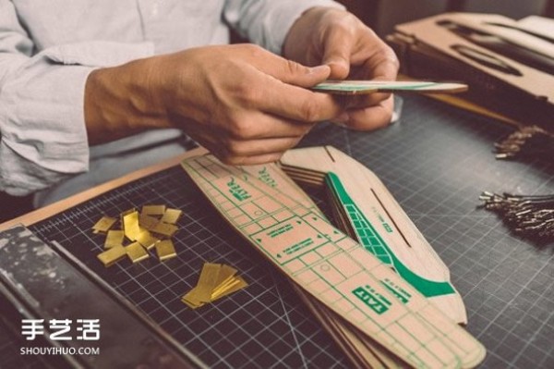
Say the depth of the curved wooden part at [379, 222]. [millimeters] Just the number. 563
